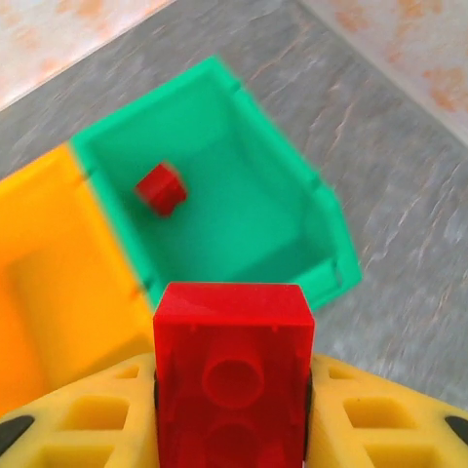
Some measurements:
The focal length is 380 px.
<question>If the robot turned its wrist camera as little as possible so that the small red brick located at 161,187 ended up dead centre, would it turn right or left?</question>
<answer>left</answer>
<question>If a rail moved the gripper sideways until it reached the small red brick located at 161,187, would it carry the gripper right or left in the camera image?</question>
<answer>left</answer>
